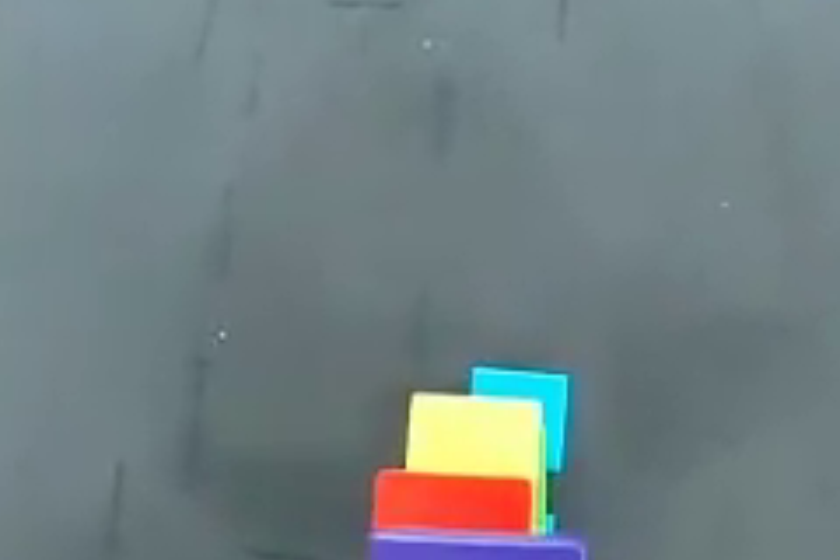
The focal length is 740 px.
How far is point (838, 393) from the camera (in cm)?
25.2
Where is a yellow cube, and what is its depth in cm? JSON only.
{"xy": [460, 432], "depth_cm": 17.0}
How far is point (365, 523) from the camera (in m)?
0.258
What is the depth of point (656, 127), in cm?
27.7
